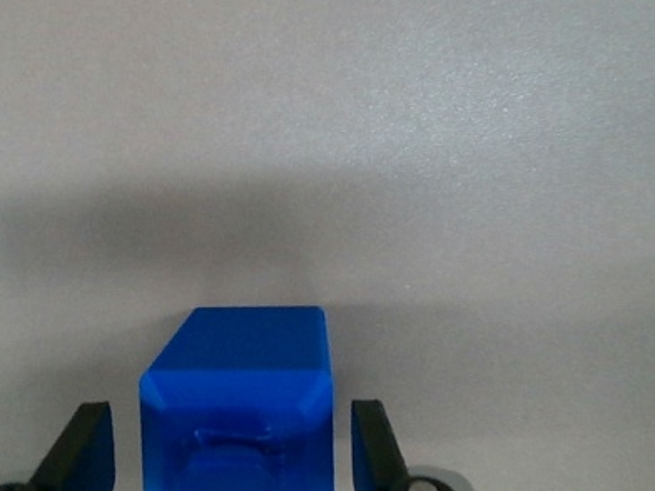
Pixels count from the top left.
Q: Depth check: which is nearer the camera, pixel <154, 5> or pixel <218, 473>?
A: That's pixel <218, 473>.
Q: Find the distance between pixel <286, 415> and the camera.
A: Maybe 14.9 cm.
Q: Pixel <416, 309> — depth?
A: Depth: 22.1 cm.
